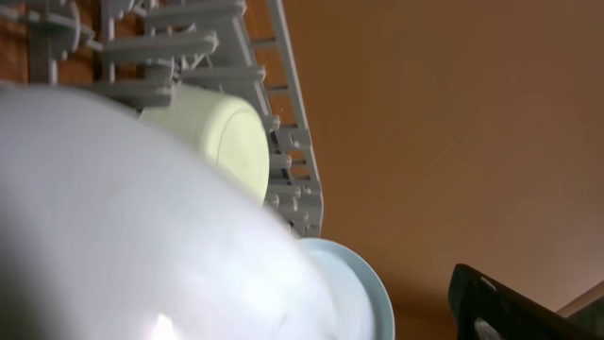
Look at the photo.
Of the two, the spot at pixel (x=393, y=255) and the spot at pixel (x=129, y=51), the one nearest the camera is the spot at pixel (x=129, y=51).
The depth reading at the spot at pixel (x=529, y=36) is 39.5 cm.
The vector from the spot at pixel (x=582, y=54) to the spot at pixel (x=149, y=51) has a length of 51.0 cm.
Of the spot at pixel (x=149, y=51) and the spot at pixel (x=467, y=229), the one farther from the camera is the spot at pixel (x=467, y=229).
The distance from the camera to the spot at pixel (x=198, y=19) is 22.8 cm.
